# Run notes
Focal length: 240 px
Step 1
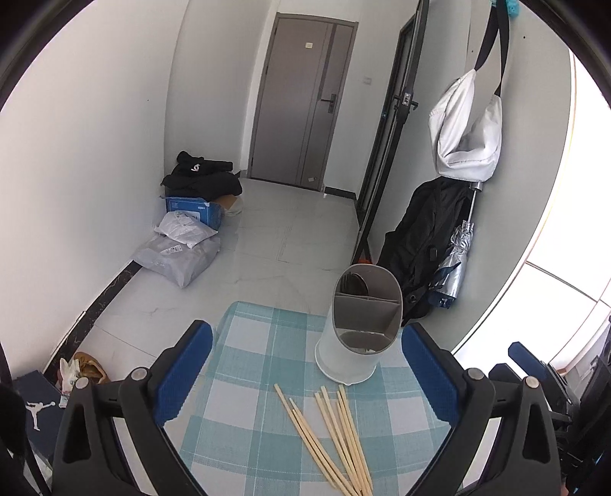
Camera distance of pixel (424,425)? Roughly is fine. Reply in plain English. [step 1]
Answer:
About 29 centimetres from the camera.
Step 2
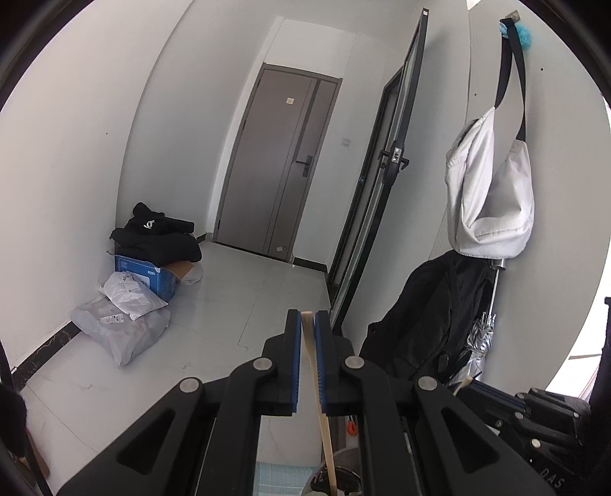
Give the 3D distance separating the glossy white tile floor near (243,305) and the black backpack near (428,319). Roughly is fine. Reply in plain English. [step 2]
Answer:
That's roughly 122 centimetres.
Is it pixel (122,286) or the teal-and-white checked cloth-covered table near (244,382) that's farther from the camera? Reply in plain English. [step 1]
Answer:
Pixel (122,286) is further.
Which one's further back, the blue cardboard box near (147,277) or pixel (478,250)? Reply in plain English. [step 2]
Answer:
The blue cardboard box near (147,277).
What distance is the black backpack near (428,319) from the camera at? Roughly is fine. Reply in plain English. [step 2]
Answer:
36 centimetres, roughly.
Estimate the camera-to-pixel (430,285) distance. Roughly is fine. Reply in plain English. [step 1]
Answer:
Estimated at 54 centimetres.
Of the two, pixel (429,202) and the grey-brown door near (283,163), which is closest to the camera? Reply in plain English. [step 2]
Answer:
It looks like pixel (429,202) is nearer.
